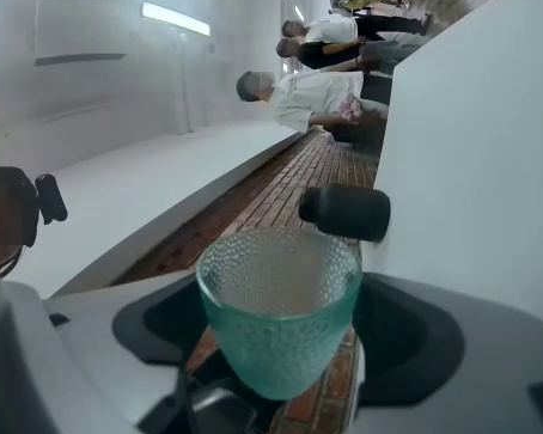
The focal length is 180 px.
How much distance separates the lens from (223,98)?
278.4 cm

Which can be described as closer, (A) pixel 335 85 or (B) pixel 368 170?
(A) pixel 335 85

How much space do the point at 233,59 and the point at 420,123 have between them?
362.9 cm

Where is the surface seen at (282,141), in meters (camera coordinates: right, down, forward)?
(0.098, -0.679, 1.525)

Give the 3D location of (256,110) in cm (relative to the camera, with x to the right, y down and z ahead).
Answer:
(-31.0, -200.6, 303.9)

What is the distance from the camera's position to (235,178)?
0.97 meters

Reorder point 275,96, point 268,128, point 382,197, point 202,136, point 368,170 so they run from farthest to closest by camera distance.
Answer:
point 268,128 → point 202,136 → point 368,170 → point 275,96 → point 382,197

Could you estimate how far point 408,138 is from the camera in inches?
11.16

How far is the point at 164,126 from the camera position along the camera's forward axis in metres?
1.94

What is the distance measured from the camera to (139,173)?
0.89 m

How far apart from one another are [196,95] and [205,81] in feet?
1.20

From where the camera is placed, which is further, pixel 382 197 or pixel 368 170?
pixel 368 170

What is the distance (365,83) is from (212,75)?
258.4 cm

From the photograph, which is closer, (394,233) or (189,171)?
(394,233)

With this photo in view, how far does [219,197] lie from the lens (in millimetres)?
919

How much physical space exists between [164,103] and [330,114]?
6.809 feet

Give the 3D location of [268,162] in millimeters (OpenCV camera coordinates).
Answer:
(-28, -439, 1393)

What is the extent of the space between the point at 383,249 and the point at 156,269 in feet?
2.20

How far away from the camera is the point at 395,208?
33.7 centimetres

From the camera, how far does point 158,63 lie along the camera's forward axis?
1.45 meters

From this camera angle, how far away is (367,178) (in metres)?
1.13

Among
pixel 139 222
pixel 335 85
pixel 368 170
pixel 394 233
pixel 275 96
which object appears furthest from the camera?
pixel 368 170

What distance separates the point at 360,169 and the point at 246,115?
2722 mm
